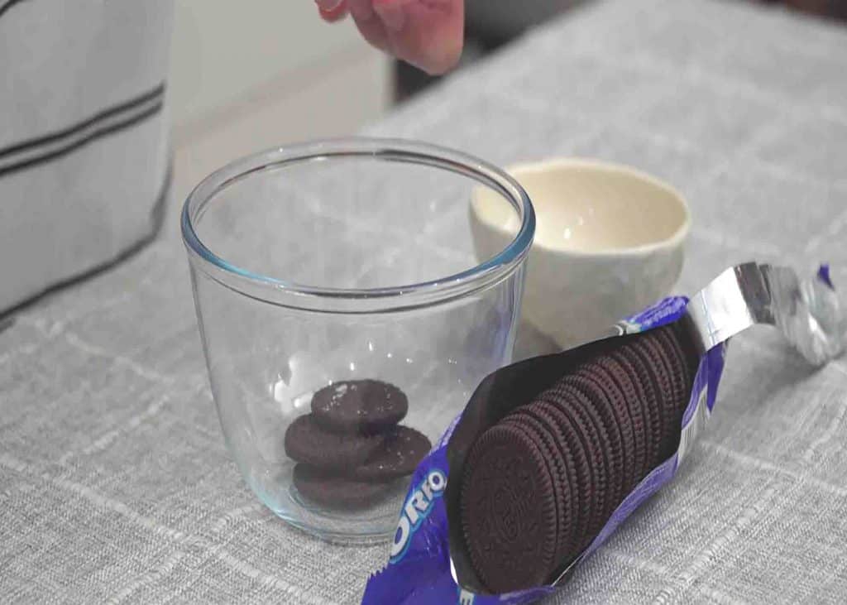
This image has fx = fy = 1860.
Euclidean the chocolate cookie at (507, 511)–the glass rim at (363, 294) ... 78 mm.
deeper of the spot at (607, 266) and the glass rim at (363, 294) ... The spot at (607, 266).
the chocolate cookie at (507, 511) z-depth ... 558 mm.
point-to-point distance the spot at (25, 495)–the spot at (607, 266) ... 213 mm.
